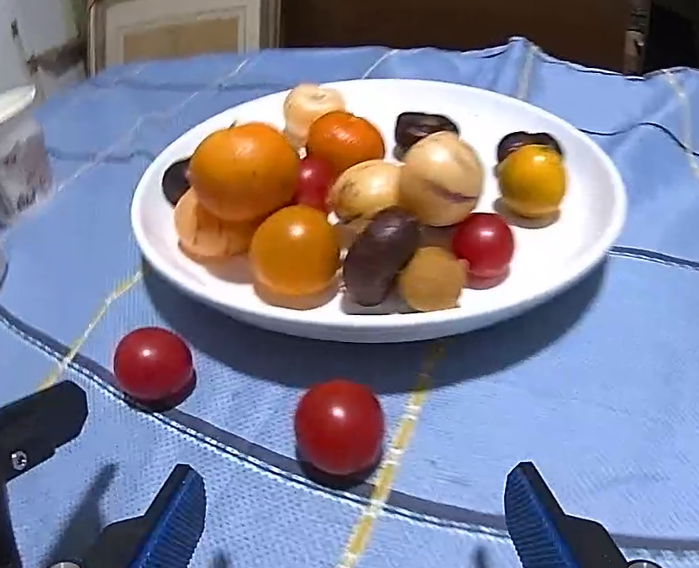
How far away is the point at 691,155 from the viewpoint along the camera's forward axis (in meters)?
0.338

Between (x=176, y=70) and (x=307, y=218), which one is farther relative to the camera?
(x=176, y=70)

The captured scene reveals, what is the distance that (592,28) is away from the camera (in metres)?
0.989

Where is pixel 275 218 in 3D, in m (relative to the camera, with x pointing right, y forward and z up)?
(-0.030, 0.208, 0.027)

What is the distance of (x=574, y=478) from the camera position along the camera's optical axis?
0.157 m

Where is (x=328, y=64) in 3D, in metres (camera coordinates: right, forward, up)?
(-0.023, 0.505, 0.229)

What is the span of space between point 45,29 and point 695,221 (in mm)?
1632

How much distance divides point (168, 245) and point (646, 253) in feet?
0.808

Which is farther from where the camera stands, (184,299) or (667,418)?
(184,299)

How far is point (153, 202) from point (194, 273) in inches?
2.37

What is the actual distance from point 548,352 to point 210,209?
152 millimetres

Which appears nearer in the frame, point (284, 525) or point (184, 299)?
point (284, 525)

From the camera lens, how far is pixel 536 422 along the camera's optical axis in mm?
176

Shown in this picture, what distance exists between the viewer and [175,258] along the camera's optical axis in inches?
9.14

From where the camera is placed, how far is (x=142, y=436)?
0.181m

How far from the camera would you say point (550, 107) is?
0.395m

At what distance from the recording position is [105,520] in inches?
6.06
